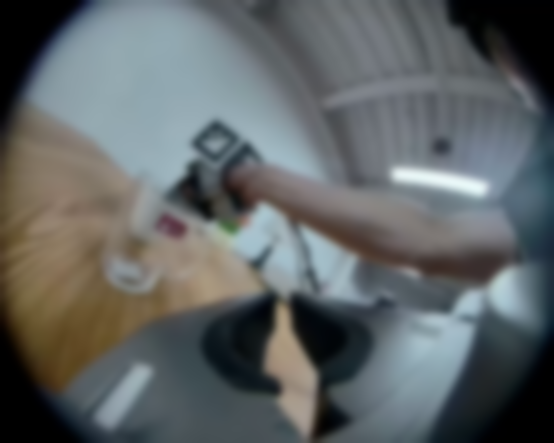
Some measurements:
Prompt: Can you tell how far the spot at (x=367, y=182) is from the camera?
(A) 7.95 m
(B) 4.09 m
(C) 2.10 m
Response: C

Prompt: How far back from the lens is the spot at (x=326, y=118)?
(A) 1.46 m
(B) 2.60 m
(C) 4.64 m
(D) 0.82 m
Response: A

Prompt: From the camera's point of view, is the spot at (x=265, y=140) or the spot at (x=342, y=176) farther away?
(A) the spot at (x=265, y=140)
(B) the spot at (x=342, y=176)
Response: B

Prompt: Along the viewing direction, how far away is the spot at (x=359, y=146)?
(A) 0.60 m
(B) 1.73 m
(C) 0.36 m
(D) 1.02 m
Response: B

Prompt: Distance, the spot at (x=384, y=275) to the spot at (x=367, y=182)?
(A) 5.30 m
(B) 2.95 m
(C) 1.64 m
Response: B

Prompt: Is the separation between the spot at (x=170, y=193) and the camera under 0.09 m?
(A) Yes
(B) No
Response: B

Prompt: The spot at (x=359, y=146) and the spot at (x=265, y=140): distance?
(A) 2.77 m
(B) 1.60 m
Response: B

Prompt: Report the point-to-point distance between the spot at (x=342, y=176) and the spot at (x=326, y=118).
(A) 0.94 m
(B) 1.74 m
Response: A

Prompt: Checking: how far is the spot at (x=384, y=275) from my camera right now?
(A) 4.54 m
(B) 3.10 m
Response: B

